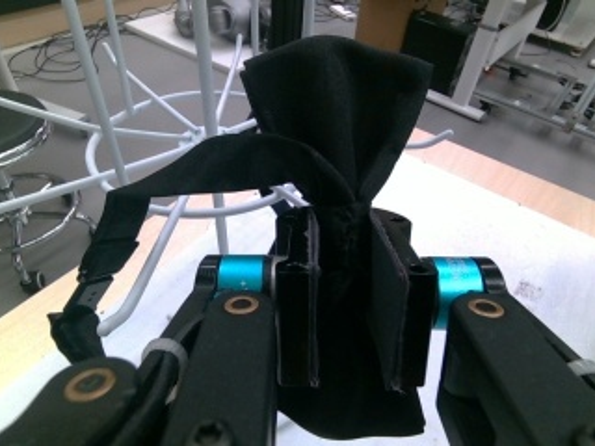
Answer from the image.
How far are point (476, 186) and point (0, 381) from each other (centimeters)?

~52.1 cm

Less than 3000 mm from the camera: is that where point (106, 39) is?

Yes

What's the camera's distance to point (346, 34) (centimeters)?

~248.9 cm

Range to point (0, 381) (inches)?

~12.3 in

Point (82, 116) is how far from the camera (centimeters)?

~158.2 cm

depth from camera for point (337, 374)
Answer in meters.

~0.086 m

